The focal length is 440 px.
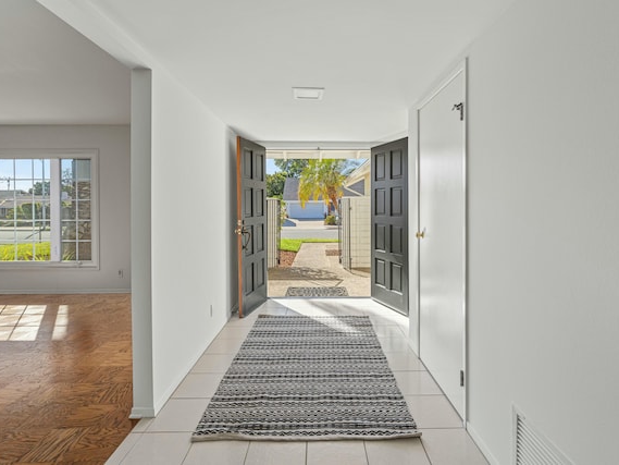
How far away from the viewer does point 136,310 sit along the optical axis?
278 cm

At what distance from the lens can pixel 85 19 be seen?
6.83ft

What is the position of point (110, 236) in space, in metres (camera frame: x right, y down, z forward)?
(-3.02, 0.07, 6.71)

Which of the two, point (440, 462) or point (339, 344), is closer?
point (440, 462)

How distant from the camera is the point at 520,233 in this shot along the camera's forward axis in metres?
1.89

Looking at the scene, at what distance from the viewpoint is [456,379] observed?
2.77 m

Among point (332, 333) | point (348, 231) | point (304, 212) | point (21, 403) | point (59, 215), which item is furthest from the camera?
point (304, 212)

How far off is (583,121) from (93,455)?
2.73 meters

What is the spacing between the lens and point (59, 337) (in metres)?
4.56

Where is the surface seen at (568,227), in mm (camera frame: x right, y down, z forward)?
(906, -19, 1515)

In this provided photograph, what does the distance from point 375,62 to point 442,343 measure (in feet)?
6.49

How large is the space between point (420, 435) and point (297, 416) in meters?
0.74

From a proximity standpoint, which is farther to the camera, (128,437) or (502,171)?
(128,437)

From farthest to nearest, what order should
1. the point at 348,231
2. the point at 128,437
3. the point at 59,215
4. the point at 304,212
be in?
the point at 304,212 → the point at 348,231 → the point at 59,215 → the point at 128,437

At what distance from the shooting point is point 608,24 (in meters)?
1.28

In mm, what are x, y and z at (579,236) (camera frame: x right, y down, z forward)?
(904, 15, 1450)

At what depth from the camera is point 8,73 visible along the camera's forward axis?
13.6ft

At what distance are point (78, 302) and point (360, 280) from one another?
4656 millimetres

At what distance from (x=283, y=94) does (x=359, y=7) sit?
5.33 feet

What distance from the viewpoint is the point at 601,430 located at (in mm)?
1318

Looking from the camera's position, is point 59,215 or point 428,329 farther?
point 59,215

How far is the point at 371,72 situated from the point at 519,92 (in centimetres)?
136

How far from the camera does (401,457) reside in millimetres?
2261
